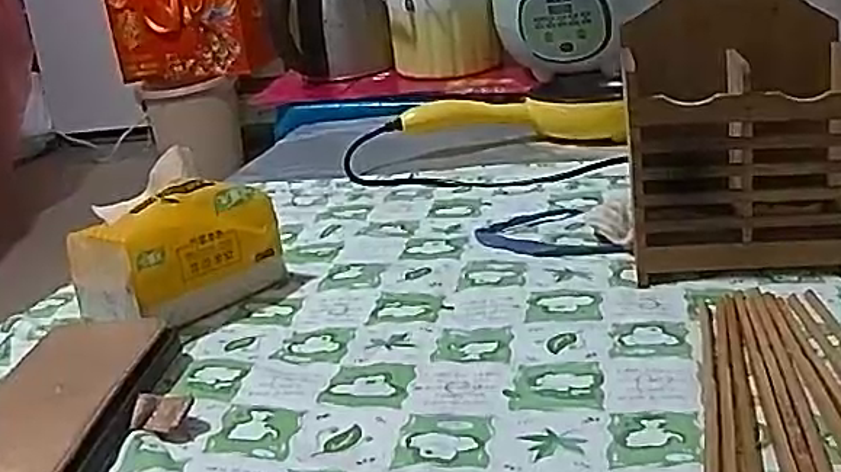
Compared with the yellow tissue box at (179, 272), is the brown wallet on the right or the left in the picture? -> left
Seen in the photo, is the slatted wooden utensil holder at (745, 148) positioned left or right of the brown wallet? -> right
Direction in the image for moving the brown wallet to the slatted wooden utensil holder at (745, 148)? Answer up or down. -> up
Would the yellow tissue box at (179, 272) turn out narrow enough for fingers spreading to 6 centimetres? -> no
